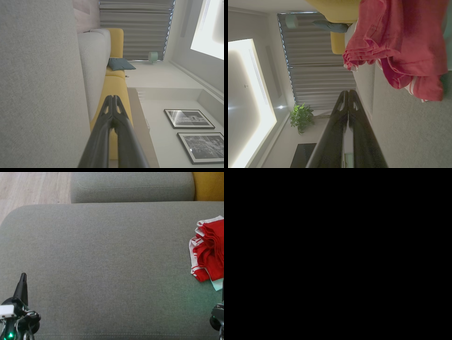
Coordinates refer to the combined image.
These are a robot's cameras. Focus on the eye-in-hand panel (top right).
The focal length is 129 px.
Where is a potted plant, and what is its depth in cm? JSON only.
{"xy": [301, 116], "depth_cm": 354.8}
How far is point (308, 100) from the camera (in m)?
4.34
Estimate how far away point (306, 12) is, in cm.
330.6
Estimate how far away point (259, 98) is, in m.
3.01
